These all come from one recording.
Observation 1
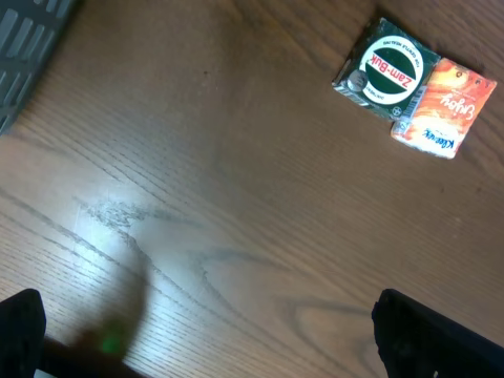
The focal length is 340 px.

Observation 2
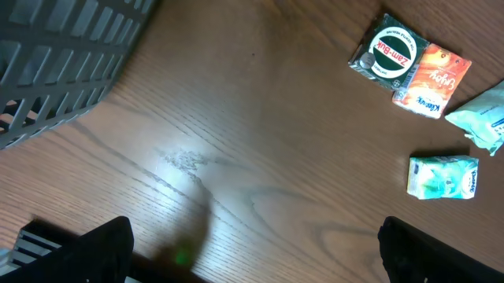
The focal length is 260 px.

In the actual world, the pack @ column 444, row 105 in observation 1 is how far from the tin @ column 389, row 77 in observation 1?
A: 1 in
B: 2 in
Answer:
B
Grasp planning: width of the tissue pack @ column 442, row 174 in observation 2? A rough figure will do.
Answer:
2 in.
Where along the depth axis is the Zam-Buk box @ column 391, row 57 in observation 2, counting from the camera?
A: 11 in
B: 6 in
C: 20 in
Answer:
A
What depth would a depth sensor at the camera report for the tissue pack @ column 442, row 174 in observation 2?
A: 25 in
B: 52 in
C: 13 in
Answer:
C
